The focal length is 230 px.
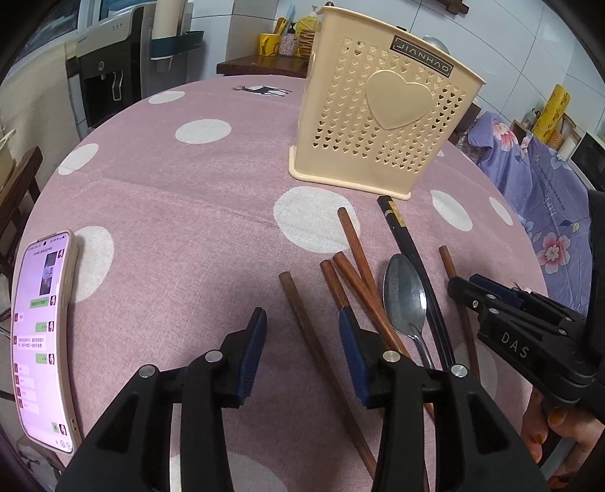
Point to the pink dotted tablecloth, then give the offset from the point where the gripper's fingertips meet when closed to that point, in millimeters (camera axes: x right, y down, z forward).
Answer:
(181, 212), offset (-93, -67, 28)

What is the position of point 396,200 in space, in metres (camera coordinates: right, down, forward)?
(0.097, -0.056, 0.222)

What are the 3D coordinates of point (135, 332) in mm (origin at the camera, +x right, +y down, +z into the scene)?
(-98, 46, 104)

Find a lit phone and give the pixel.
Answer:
[41,333]

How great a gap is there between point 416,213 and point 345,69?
6.17 inches

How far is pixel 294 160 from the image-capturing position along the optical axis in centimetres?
20.0

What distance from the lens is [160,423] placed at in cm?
4.8

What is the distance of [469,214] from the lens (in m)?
0.254

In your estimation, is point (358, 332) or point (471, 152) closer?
point (358, 332)

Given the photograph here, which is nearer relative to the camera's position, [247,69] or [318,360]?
[318,360]

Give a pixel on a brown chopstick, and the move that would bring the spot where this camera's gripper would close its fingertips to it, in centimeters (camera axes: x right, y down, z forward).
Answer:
(298, 302), offset (-0.2, -0.5, 0.7)

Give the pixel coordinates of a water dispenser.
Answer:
(109, 75)

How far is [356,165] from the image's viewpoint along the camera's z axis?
19.5 cm

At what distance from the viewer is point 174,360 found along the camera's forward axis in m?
0.103

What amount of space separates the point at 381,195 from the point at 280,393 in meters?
0.197

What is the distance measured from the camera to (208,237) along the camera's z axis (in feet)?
0.496

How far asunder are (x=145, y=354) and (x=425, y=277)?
0.201 m

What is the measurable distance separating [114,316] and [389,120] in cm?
24.0

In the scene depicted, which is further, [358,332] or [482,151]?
[482,151]

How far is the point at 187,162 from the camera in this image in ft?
0.633

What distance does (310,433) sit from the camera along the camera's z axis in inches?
3.78
